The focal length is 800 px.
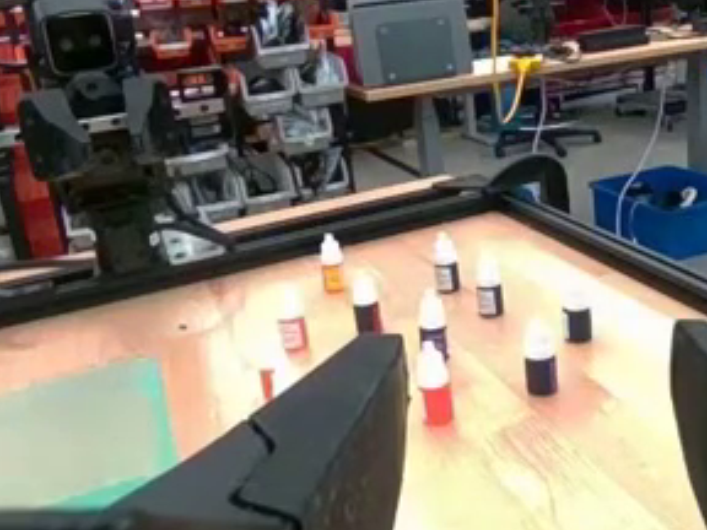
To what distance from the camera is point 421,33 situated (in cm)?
240.9

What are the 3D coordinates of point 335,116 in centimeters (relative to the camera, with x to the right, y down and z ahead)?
(-5.1, -47.1, 251.4)

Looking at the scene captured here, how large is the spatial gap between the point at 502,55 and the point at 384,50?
0.428 meters

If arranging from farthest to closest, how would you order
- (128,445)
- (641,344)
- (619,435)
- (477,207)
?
(477,207) > (641,344) > (128,445) > (619,435)

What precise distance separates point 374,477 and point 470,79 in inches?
95.69

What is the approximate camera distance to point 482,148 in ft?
11.897

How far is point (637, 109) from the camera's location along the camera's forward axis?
4.535 meters

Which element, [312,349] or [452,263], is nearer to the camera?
[312,349]

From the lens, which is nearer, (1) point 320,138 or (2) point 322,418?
(2) point 322,418

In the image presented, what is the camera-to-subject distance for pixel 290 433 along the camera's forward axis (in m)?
0.073

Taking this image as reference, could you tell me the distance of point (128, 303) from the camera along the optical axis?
2.388ft

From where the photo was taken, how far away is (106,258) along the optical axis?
29.39 inches

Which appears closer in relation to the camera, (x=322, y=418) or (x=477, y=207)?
(x=322, y=418)

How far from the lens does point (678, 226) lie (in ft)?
8.684

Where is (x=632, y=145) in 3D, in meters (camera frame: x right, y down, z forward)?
(1.397, -0.595, 3.792)

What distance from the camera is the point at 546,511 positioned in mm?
373

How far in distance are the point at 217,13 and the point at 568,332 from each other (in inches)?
82.92

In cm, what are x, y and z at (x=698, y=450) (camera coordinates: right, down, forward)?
(4.2, 2.2, 9.2)

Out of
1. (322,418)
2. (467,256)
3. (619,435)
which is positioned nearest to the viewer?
(322,418)

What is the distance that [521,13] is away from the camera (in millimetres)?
2793

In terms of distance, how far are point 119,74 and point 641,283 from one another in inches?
16.48

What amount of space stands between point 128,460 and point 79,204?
335 millimetres

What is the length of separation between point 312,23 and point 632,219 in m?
1.309
